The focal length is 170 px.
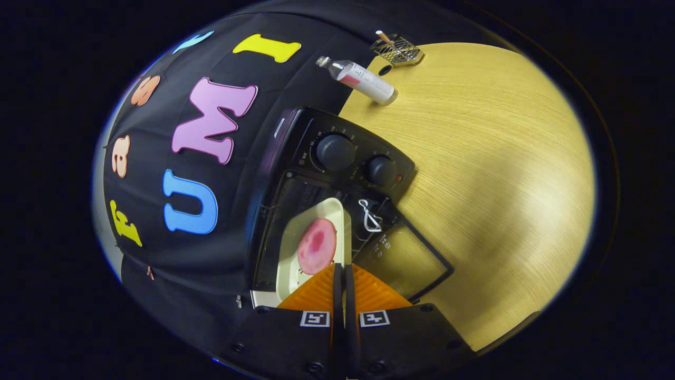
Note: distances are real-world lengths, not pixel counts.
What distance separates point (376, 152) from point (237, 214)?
689 millimetres

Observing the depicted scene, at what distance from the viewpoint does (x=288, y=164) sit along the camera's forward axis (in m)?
0.15

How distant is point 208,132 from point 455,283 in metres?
0.83

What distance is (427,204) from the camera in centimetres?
21.9

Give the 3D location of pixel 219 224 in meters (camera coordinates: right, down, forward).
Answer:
(-0.548, 0.140, 0.621)

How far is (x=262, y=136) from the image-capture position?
0.57 m

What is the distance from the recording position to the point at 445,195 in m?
0.20

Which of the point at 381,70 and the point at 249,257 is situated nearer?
the point at 249,257

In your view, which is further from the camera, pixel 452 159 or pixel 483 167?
pixel 452 159

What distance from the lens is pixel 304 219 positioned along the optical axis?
0.640 ft

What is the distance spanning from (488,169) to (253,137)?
2.259ft

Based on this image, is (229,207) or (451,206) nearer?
(451,206)

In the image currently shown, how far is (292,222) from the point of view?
191 millimetres

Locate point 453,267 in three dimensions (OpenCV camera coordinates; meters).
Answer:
(0.136, 0.099, 0.163)

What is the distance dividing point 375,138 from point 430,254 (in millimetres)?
178

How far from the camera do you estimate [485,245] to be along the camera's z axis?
0.449 feet

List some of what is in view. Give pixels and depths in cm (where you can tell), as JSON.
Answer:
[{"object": "cream tray", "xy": [327, 214]}, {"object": "small wire rack", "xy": [396, 50]}, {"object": "white wire hook", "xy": [368, 215]}, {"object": "light wooden table", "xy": [501, 184]}, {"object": "clear bottle", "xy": [364, 78]}, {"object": "black toaster oven", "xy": [295, 131], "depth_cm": 13.5}]

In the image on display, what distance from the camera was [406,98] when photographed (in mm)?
283
